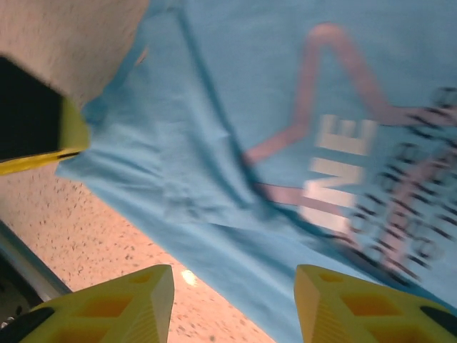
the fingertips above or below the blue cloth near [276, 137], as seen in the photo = below
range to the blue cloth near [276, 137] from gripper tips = 13.3 cm
